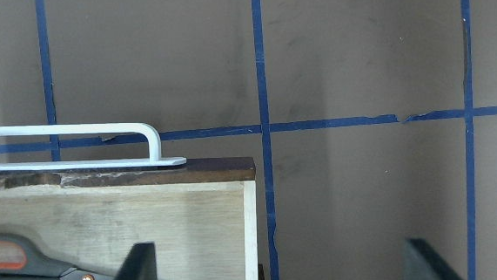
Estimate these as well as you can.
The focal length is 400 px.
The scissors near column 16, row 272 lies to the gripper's left.
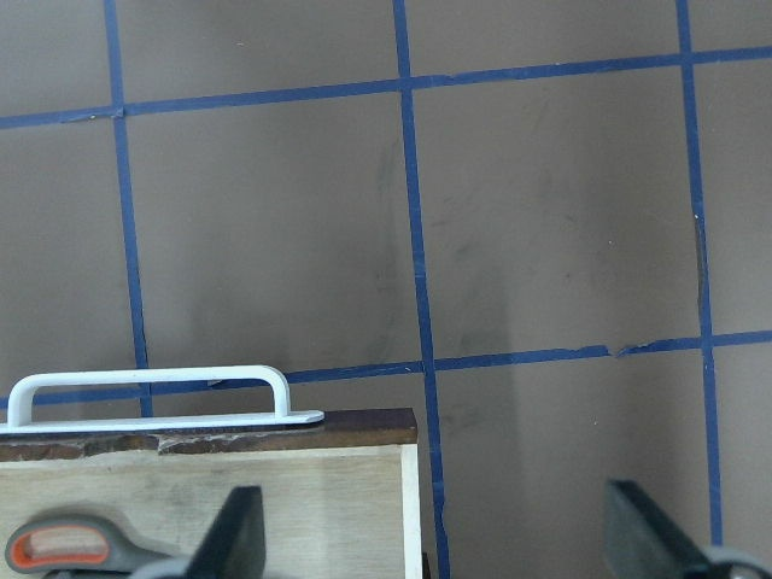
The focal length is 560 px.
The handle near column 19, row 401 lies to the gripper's left.
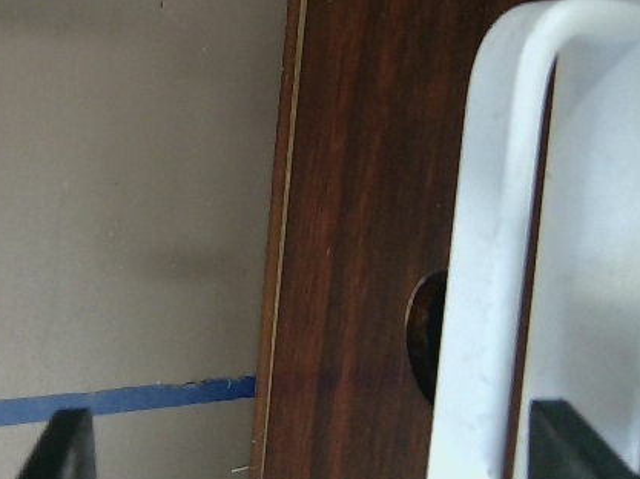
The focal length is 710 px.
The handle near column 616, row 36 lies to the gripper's right.
